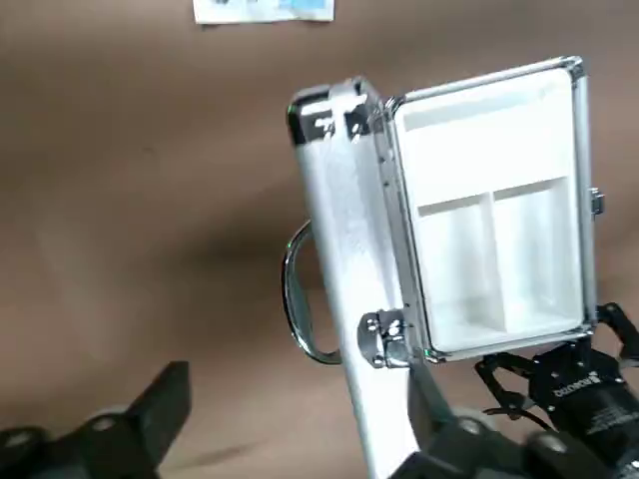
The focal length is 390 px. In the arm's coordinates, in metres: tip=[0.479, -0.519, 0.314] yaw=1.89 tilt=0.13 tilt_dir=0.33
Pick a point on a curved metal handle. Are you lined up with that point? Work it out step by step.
Curved metal handle: at (294, 298)
Where the gripper would land: (318, 220)
Error right in the image: about -0.012 m
Error up in the image: about -0.015 m
Image right, in the arm's axes = (cos(yaw), sin(yaw)) = (cos(1.89), sin(1.89)) = (-0.314, 0.949)
Image up, in the arm's axes = (-sin(yaw), cos(yaw)) = (-0.949, -0.314)
Move = error right * image right + error up * image up = -0.012 * (-0.314, 0.949) + (-0.015) * (-0.949, -0.314) = (0.018, -0.007) m
Target = tip + move = (0.479, -0.519) + (0.018, -0.007) = (0.497, -0.526) m
Length of the move = sqrt(0.018^2 + (-0.007)^2) = 0.019 m
Lined up (within 0.02 m)? 0.019 < 0.02, so yes
